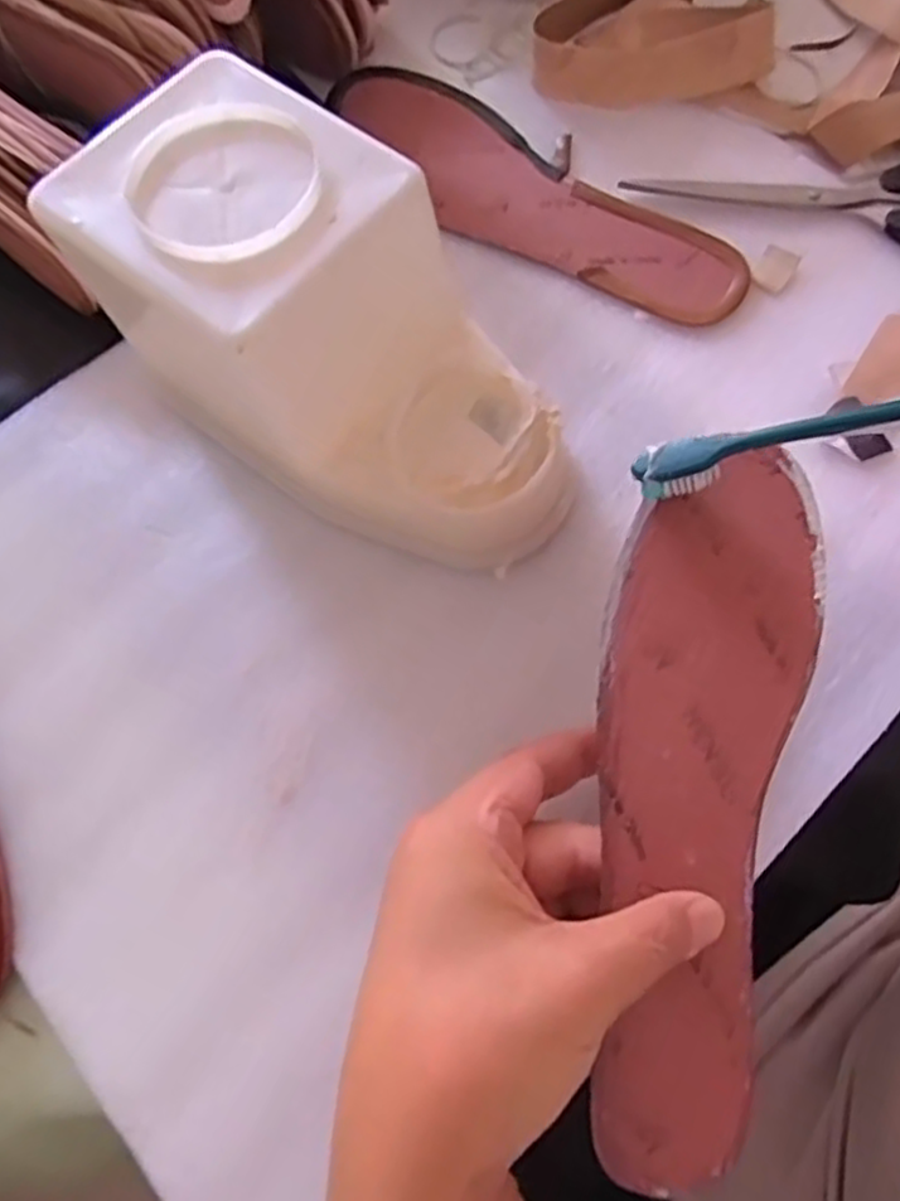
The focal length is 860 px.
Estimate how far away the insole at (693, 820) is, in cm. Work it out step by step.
Edge pixels: (744, 453), (633, 1192)
Physical span ≈ 25.4 cm
Span in the image = sqrt((744 - 633)^2 + (1192 - 453)^2) = 747 px
Distance from the camera = focal length * physical span / span in the image = 860 * 25.4 / 747 = 29.2 cm
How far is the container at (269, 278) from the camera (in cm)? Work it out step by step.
Edge pixels: (146, 96), (518, 561)
Physical span ≈ 23.5 cm
Span in the image = sqrt((518 - 146)^2 + (561 - 96)^2) = 595 px
Distance from the camera = focal length * physical span / span in the image = 860 * 23.5 / 595 = 34.0 cm
